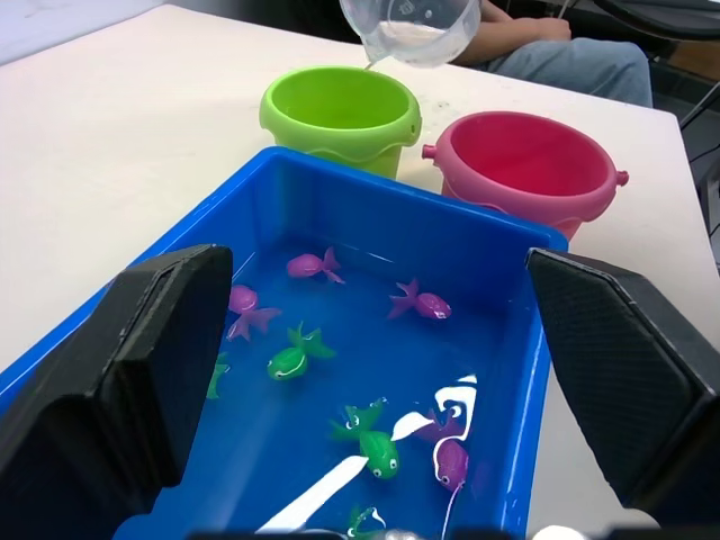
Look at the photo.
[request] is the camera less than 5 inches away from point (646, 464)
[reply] yes
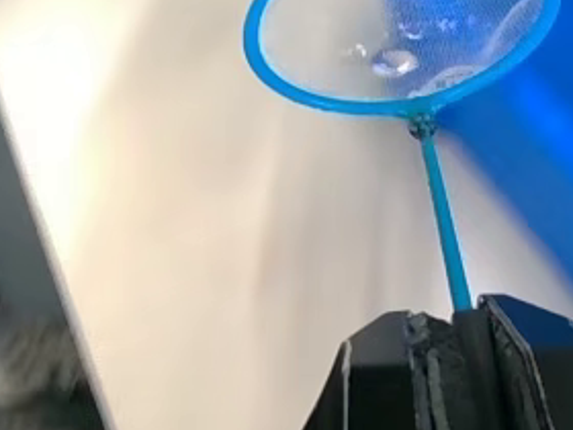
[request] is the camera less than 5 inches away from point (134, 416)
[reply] no
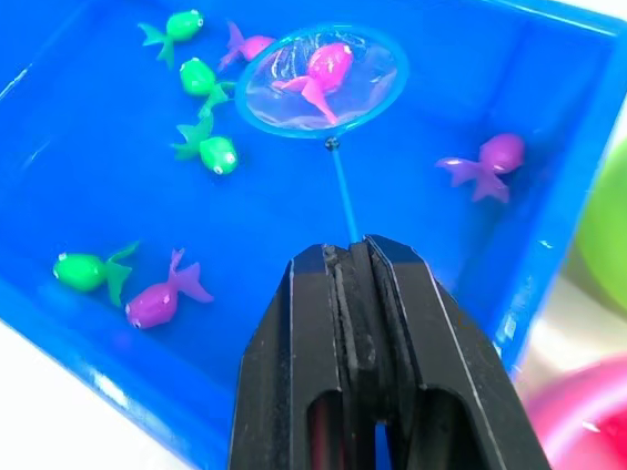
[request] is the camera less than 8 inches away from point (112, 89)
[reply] no
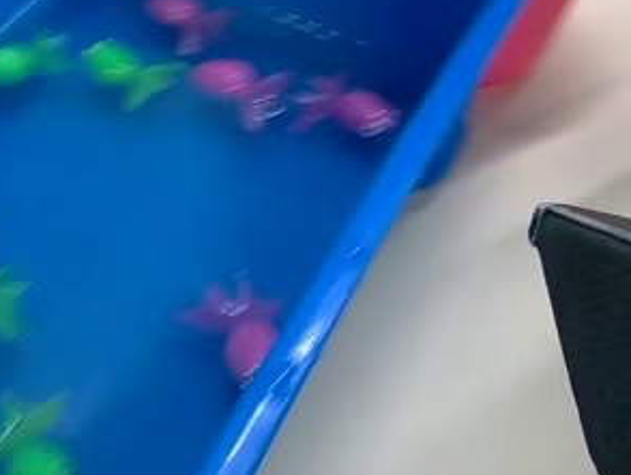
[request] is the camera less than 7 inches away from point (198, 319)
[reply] no
